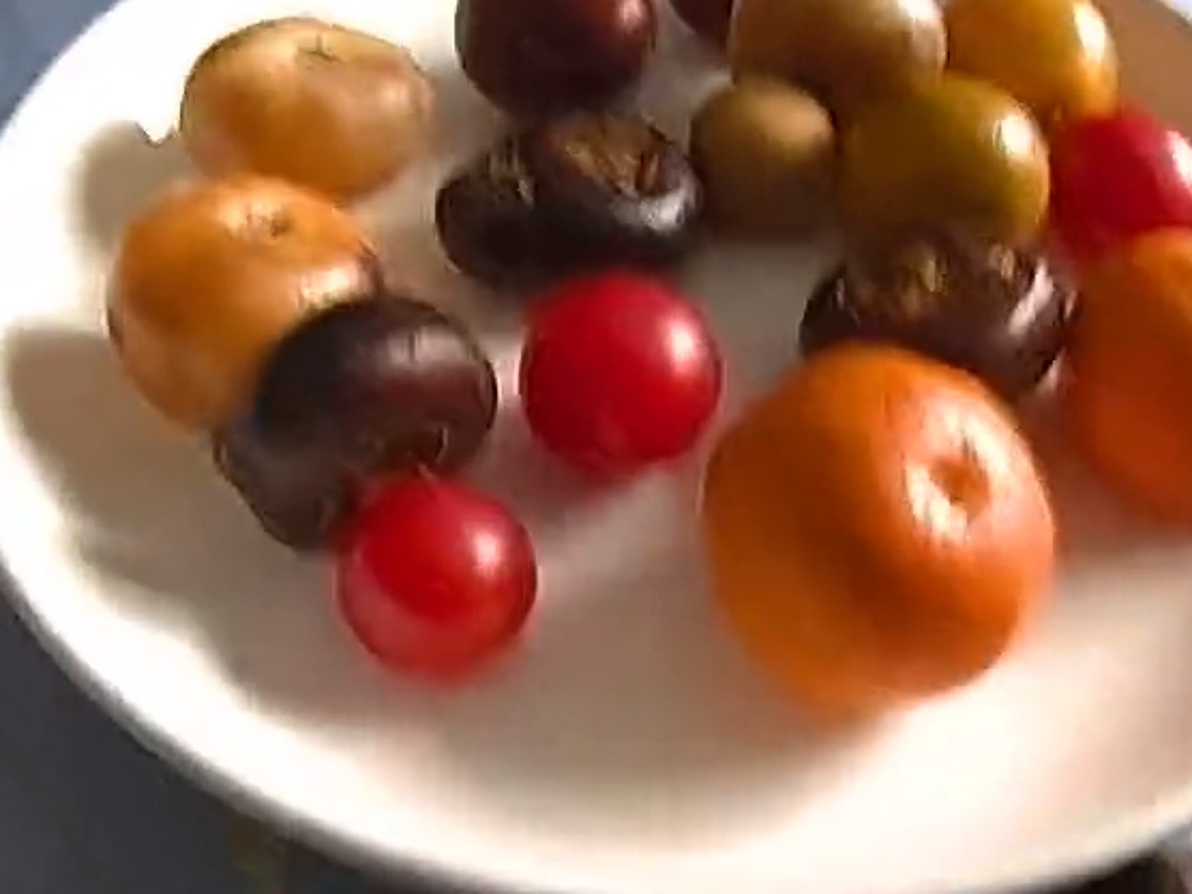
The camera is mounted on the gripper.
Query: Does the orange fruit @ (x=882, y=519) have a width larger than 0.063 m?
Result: No
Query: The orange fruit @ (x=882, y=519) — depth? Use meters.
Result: Roughly 0.157 m.
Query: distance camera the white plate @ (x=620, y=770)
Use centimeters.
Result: Around 17.7 cm.
